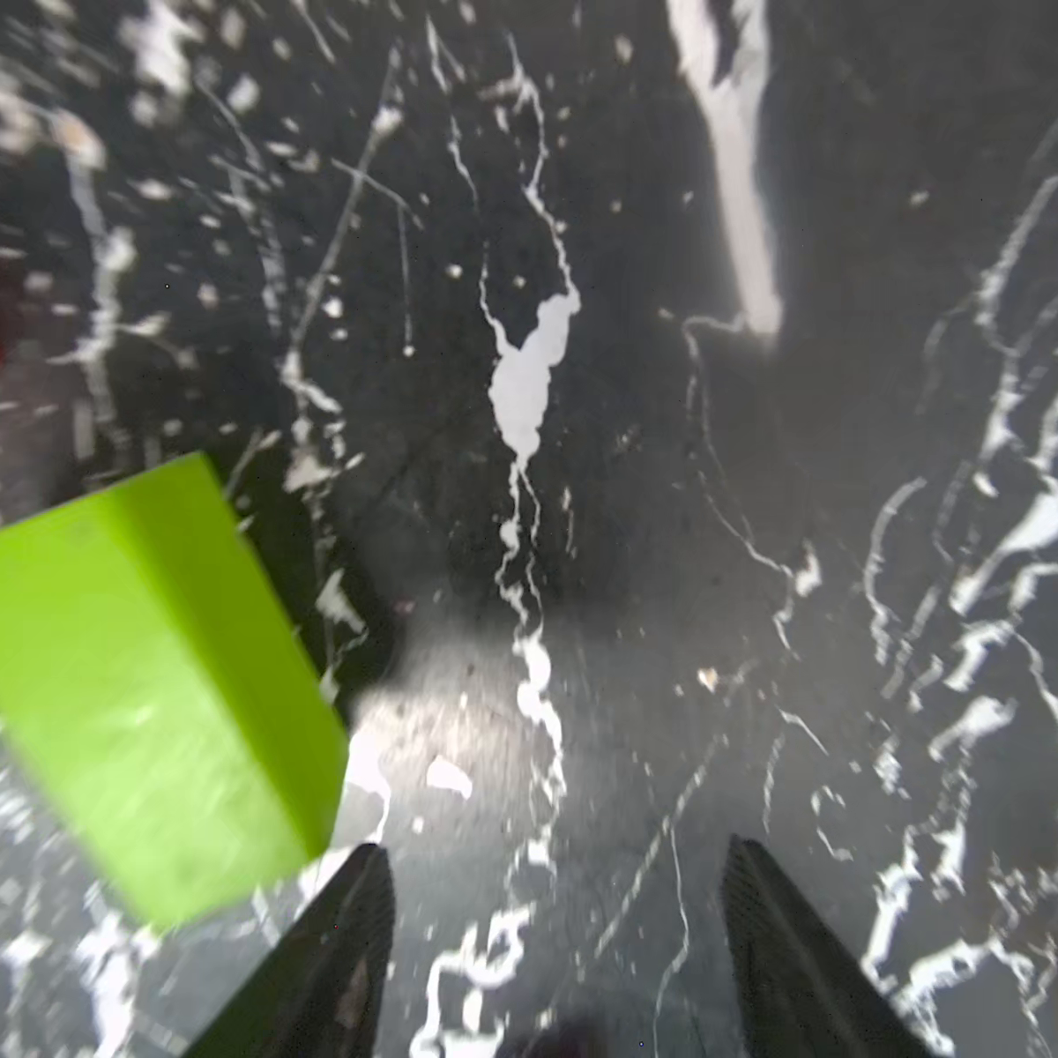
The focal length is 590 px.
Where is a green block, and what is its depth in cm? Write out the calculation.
Location: (108, 626)
Opposite edges: (47, 512), (243, 898)
Size in pixels = √((243 - 47)² + (898 - 512)²) = 433 px
Physical size ≈ 5.8 cm
Distance = focal length × physical size / size in pixels = 590 × 5.8 / 433 = 7.9 cm
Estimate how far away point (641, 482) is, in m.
0.118
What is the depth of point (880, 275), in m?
0.116
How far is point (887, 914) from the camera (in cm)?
16.3
